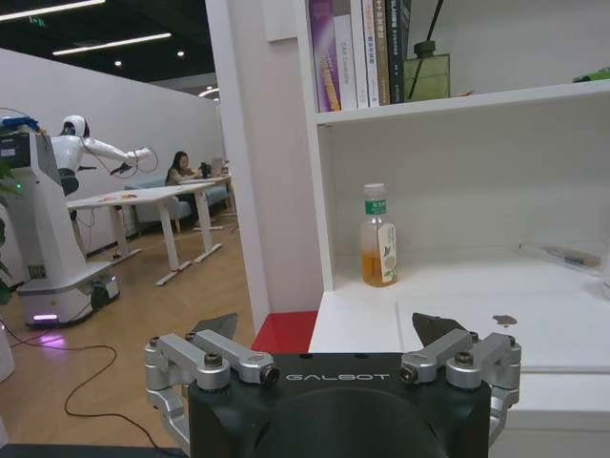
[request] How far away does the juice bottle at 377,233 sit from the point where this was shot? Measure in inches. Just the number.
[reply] 28.4
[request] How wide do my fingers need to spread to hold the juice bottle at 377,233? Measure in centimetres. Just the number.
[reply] 6.7
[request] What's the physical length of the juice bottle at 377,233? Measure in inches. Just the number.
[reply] 8.0
